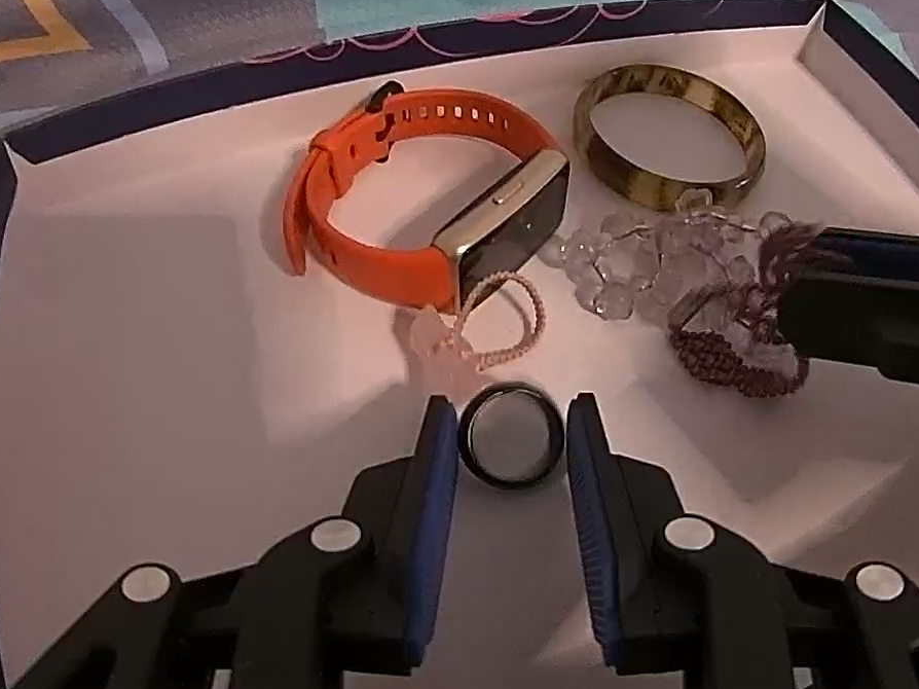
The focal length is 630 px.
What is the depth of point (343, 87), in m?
0.174
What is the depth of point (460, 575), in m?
0.112
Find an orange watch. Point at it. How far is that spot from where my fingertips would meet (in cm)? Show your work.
Where the fingertips would meet: at (506, 420), depth ≈ 13.1 cm
Orange watch: at (516, 211), depth ≈ 13.9 cm
Ahead = object depth - fingertip depth = 13.9 - 13.1 = 0.8 cm
Right of the fingertips ≈ 0.2 cm
Down from the fingertips ≈ -4.4 cm
Straight-line distance = √(ahead² + right² + down²) = √(0.8² + 0.2² + (-4.4)²) = 4.5 cm
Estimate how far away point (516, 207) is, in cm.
13.9
